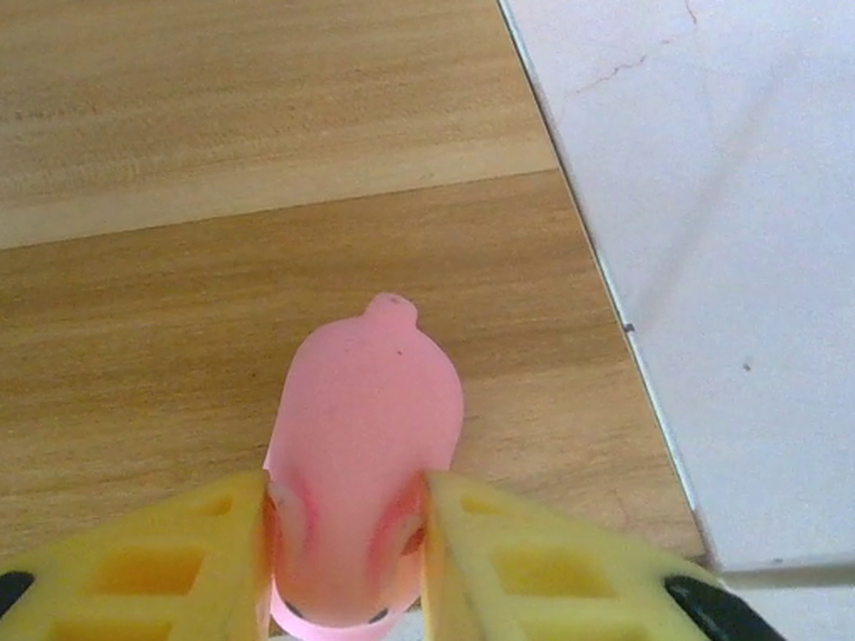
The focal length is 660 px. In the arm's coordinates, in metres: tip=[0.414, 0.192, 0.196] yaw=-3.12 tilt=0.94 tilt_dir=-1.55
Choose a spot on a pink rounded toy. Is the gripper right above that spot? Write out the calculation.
Pink rounded toy: at (366, 438)
Going straight down, the gripper lands at: (348, 504)
Offset right in the picture ≈ 0.002 m
Offset up in the picture ≈ 0.008 m
Picture right, in the arm's axes = (cos(yaw), sin(yaw)) = (cos(-3.12), sin(-3.12)) = (-1.000, -0.022)
Picture up, in the arm's axes = (-sin(yaw), cos(yaw)) = (0.022, -1.000)
Move = offset right × picture right + offset up × picture up = 0.002 × (-1.000, -0.022) + 0.008 × (0.022, -1.000) = (-0.002, -0.008) m
Target = tip + move = (0.414, 0.192) + (-0.002, -0.008) = (0.412, 0.184) m
Distance to move = √((-0.002)² + (-0.008)²) = 0.008 m
Lined up (within 0.02 m)? 0.008 < 0.02, so yes
